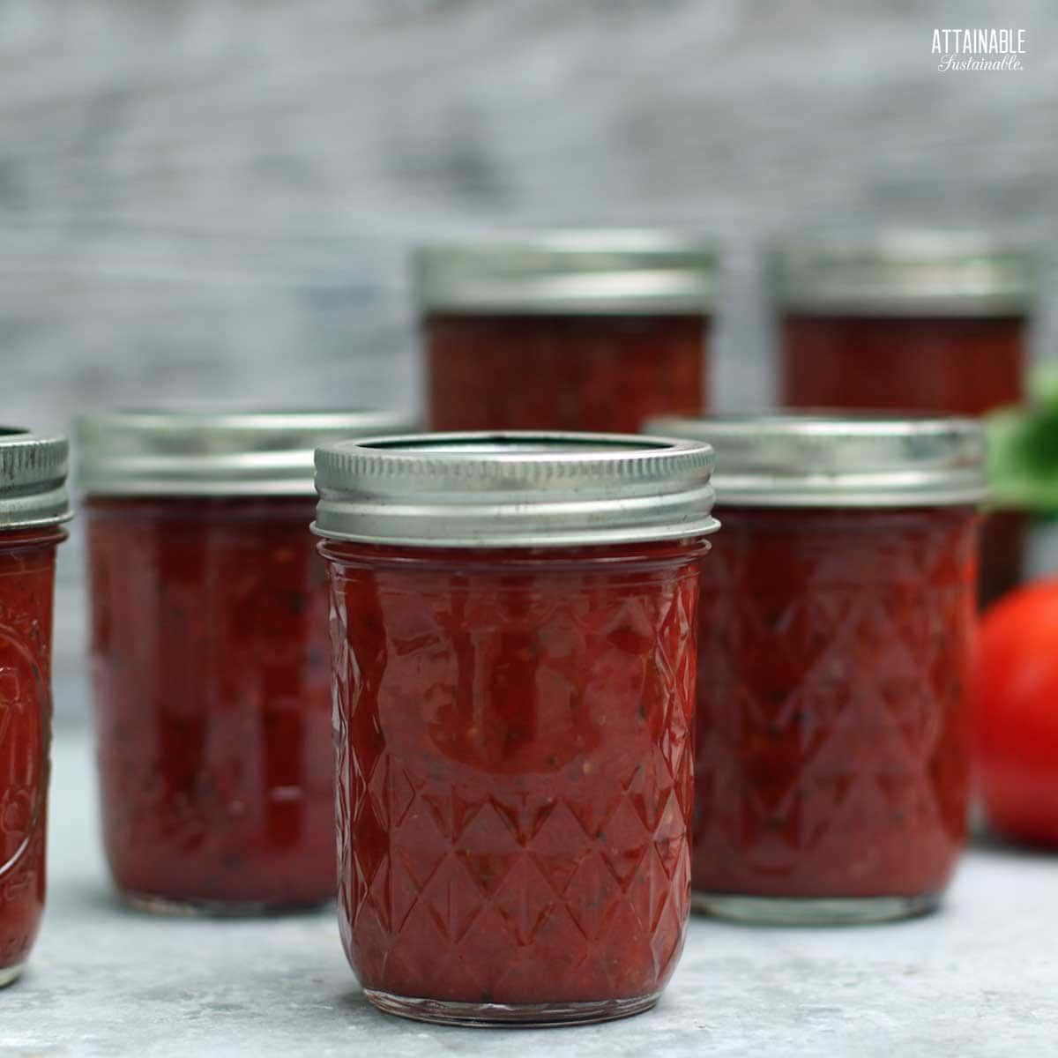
At full length, the glass mason jar at pixel (514, 716) measures close to 106 millimeters.
The glass mason jar at pixel (514, 716) is approximately 64 millimeters in width.
Judging from the image, the silver metal lid at pixel (513, 488) is about 70 millimeters long.
A string stretched from the glass mason jar at pixel (514, 716) to the silver metal lid at pixel (513, 488) would measure 41 millimeters.
In this image, the depth of the silver metal lid at pixel (513, 488) is roughly 557 millimeters.
